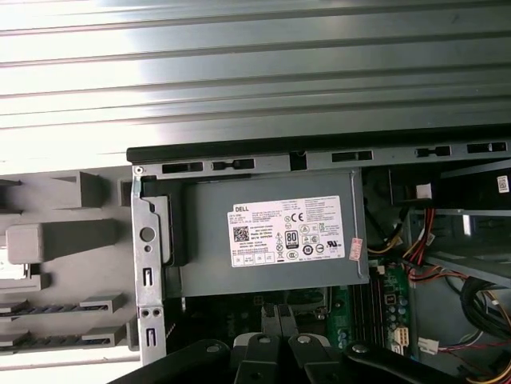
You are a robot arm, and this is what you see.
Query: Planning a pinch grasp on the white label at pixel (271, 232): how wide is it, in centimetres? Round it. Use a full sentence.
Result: Edge to edge, the white label at pixel (271, 232) spans 4 cm.
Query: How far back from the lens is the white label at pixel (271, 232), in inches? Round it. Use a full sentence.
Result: Looking through the camera, the white label at pixel (271, 232) is about 8 in away.
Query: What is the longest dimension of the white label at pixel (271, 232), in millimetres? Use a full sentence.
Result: Judging from the image, the white label at pixel (271, 232) is about 77 mm long.
